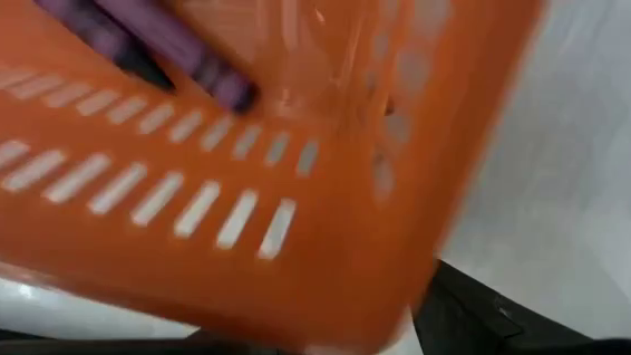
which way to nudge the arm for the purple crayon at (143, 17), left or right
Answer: left
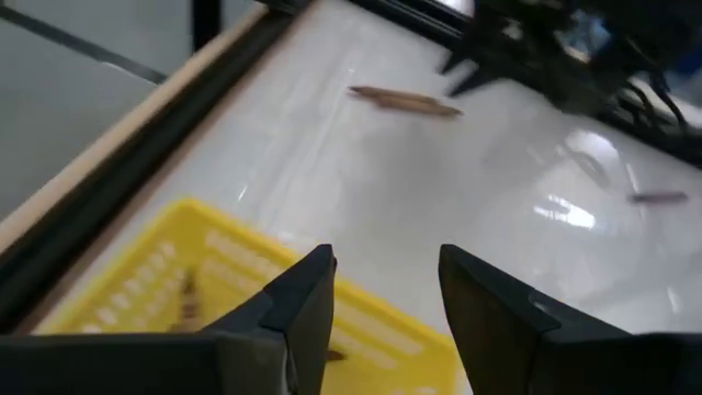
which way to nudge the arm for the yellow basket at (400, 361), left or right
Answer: right
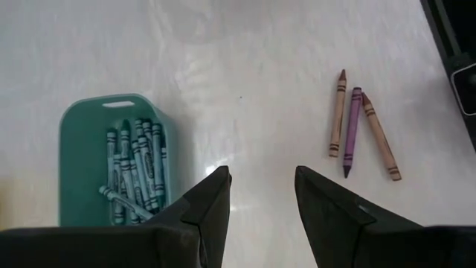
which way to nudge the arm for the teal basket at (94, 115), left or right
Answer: left
